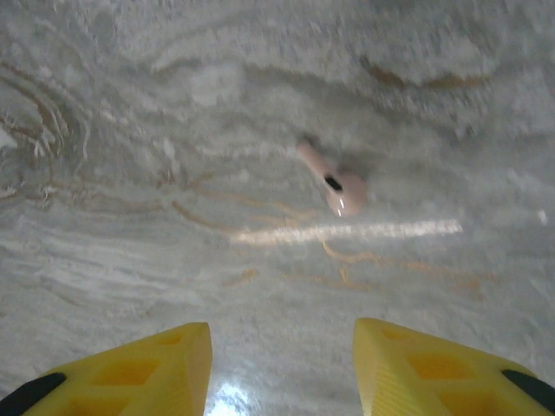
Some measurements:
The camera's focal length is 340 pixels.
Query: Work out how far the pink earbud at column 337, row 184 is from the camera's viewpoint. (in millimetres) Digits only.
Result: 120
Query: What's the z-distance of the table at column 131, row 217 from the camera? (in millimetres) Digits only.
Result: 175
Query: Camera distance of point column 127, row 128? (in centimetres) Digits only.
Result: 15.1
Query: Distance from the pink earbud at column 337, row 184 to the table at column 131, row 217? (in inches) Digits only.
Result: 4.4
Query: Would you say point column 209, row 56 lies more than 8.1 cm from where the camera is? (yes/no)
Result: Yes
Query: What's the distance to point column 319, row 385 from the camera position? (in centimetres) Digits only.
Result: 19.2
